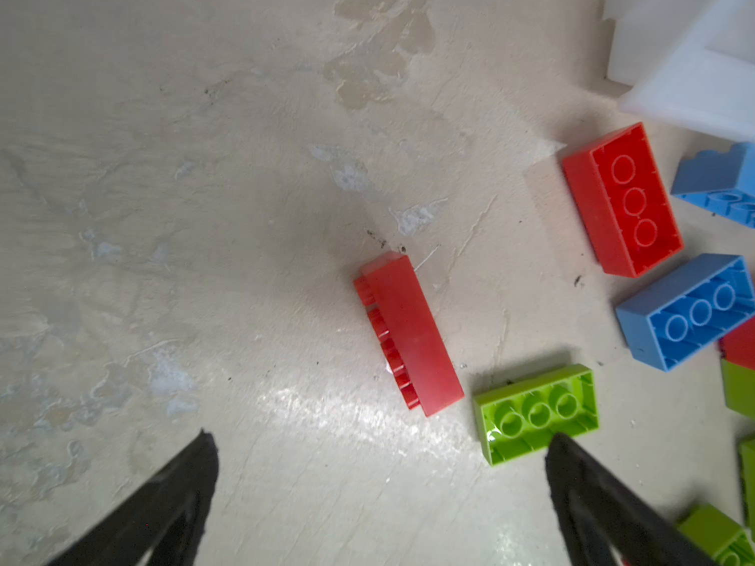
Question: in the photo, which way should the gripper shift sideways to get out of the way of the red lego @ (612, 173)?
[a] right
[b] left
Answer: [b]

Question: Should the gripper go down or up in the frame to widen its gap from the red lego @ (612, 173)?
[a] up
[b] down
Answer: [b]

Question: To line up with the blue lego @ (702, 300), should the gripper head left or head right?
[a] right
[b] left
Answer: [a]

Question: Looking at the picture, is the red lego @ (612, 173) down or up from the blue lego @ (702, 300)? Just say which.
[a] down
[b] up
Answer: [b]

Question: Would a 0.05 m advance of the gripper push its fingertips past the spot where they're even with the blue lego @ (702, 300)?
[a] Yes
[b] No
Answer: [b]

